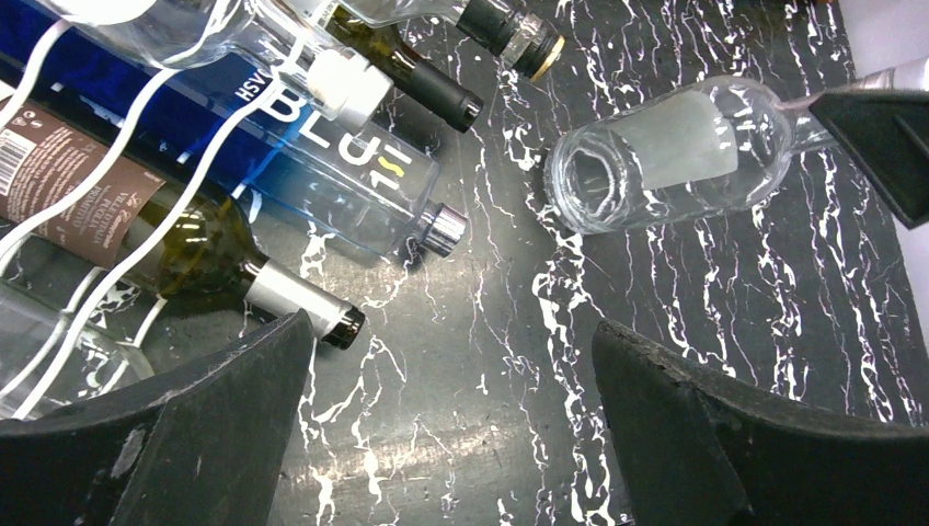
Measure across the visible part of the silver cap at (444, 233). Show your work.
Physical size ≈ 3.2 cm
Edges: (436, 253), (455, 211)
Size in pixels = sqrt((455 - 436)^2 + (253 - 211)^2) = 46 px
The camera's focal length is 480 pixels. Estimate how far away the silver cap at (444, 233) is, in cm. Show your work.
Depth = focal length * physical size / size in pixels = 480 * 3.2 / 46 = 33.4 cm
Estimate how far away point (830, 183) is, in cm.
56.9
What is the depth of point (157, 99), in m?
0.27
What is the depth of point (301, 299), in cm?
28.2
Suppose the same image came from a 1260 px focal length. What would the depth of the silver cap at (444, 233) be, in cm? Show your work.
Depth = focal length * physical size / size in pixels = 1260 * 3.2 / 46 = 87.7 cm
